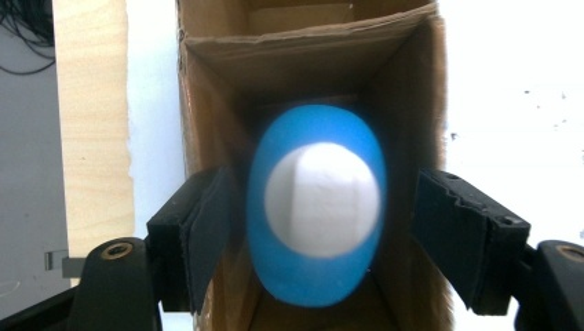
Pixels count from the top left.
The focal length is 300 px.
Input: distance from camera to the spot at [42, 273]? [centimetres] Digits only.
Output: 101.6
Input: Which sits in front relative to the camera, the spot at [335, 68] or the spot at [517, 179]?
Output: spot at [335, 68]
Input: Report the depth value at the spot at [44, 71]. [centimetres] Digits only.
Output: 102.3
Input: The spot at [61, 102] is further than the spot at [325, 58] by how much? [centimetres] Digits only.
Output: 17.3
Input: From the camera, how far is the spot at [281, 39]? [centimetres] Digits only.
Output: 11.1
